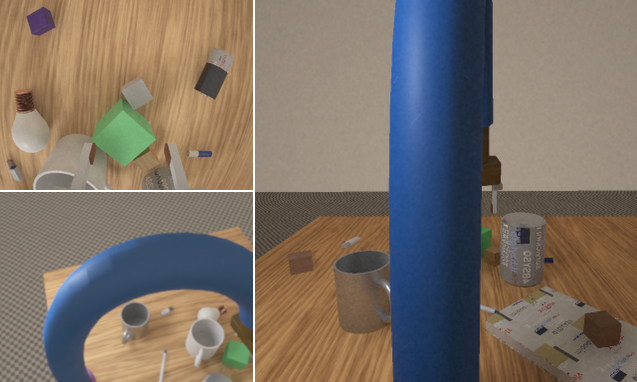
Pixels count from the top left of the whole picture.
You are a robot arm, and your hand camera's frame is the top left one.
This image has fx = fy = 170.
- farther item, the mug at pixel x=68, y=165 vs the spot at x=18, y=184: spot at x=18, y=184
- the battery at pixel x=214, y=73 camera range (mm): 192
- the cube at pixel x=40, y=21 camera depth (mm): 174
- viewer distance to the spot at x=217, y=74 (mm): 190
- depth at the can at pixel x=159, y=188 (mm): 209
